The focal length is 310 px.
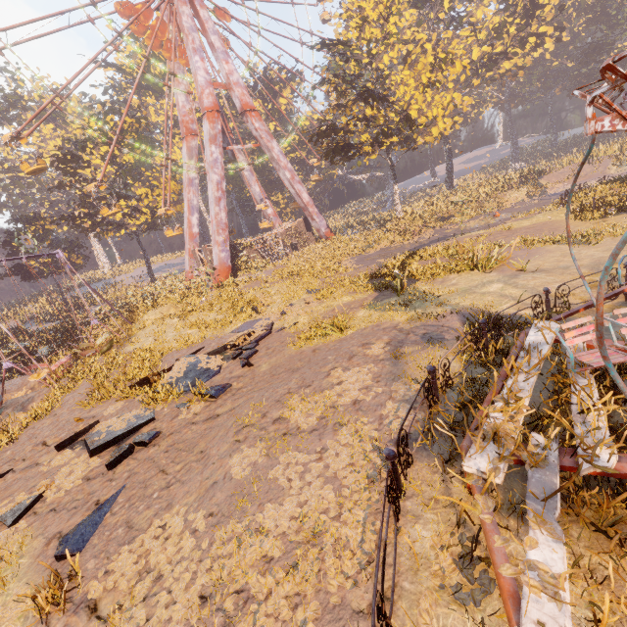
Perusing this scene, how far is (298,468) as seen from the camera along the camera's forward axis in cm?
499

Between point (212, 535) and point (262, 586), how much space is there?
121 cm

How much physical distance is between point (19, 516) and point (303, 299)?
38.9 ft

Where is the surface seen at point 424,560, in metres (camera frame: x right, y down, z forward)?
(1.18, 2.62, 3.32)

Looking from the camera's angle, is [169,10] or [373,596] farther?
[169,10]

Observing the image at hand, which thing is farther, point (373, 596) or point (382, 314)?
point (382, 314)

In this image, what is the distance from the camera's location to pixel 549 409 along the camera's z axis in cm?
489

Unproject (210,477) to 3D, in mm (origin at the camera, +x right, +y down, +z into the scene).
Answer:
(-1845, 2930, 5598)

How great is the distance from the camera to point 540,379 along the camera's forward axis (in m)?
5.45

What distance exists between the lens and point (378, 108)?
83.4 ft

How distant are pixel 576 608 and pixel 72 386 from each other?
16.5 metres

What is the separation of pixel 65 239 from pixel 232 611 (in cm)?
4900

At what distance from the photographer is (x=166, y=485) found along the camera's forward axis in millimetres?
6082

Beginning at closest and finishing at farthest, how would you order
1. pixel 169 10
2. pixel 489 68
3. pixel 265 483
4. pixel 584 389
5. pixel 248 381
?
pixel 584 389, pixel 265 483, pixel 248 381, pixel 169 10, pixel 489 68

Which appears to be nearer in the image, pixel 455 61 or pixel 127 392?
pixel 127 392

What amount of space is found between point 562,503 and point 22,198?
81.0 m

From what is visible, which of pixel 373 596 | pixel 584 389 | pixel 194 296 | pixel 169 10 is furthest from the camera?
pixel 169 10

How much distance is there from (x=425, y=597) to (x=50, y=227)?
50.9 meters

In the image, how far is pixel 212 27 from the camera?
97.3 ft

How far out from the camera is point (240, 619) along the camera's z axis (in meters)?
3.27

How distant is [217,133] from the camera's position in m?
29.5

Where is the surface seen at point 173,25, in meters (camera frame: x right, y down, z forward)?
(-12.96, -26.68, 29.09)

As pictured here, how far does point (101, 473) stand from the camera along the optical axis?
276 inches
